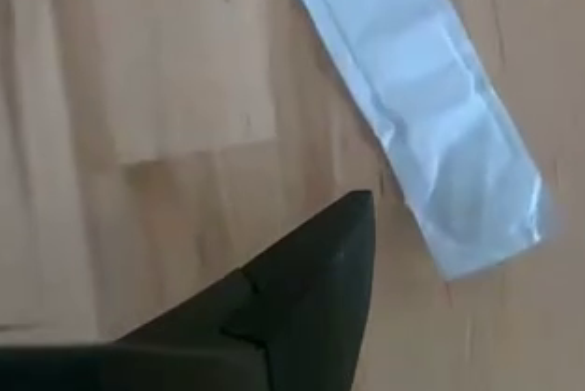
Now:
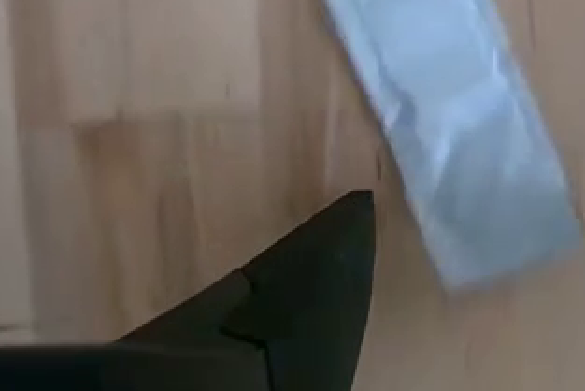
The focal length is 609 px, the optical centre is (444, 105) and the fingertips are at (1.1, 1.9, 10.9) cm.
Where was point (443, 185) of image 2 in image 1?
[437, 192]
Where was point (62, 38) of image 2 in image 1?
[108, 96]
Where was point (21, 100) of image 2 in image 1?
[78, 150]
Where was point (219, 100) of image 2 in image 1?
[241, 135]
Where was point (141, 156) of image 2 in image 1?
[179, 188]
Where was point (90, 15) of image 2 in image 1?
[129, 75]
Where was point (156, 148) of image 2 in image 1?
[191, 180]
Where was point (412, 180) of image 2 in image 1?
[409, 190]
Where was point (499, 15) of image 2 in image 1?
[472, 44]
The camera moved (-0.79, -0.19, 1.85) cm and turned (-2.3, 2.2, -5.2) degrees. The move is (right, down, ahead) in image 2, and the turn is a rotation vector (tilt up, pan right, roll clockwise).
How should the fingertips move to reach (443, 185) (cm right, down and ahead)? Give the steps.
Match in image 1: (437, 192)
Lens distortion: small
With the camera's turn undone = (437, 192) rotated by (2.3, -2.2, 5.2) degrees = (407, 165)
Shift in x = 407 - 443 = -36 px
Pixels from centre = 407 - 444 = -37 px
Depth = (focal length * move right - pixels from centre * move ahead) / shift = (609 * (-0.79) - (-37) * 1.85) / (-36) = (-481.11 - (-68.45)) / (-36) = -412.66 / (-36) = 11.5 cm
Right of the camera = (x - centre x) * depth / focal length = (443 - 444) * 11.5 / 609 = 0.0 cm
Down from the camera = (y - centre y) * depth / focal length = (185 - 105) * 11.5 / 609 = 1.5 cm
Offset = (right, down, depth) - fingertips = (0.0, 1.5, 11.5) - (1.1, 1.9, 10.9) = (-1.1, -0.4, 0.6) cm
Between the fingers? maybe
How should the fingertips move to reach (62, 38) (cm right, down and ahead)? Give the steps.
Match in image 1: (108, 96)
Lens distortion: small
With the camera's turn undone = (108, 96) rotated by (2.3, -2.2, 5.2) degrees = (79, 39)
Shift in x = 79 - 62 = 17 px
Pixels from centre = 79 - 444 = -365 px
Depth = (focal length * move right - pixels from centre * move ahead) / shift = (609 * (-0.79) - (-365) * 1.85) / 17 = (-481.11 - (-675.25)) / 17 = 194.14 / 17 = 11.4 cm
Right of the camera ~ -7.3 cm
Down from the camera ~ -1.3 cm
Offset = (right, down, depth) - fingertips = (-7.3, -1.3, 11.4) - (1.1, 1.9, 10.9) = (-8.4, -3.2, 0.5) cm
Between the fingers? no
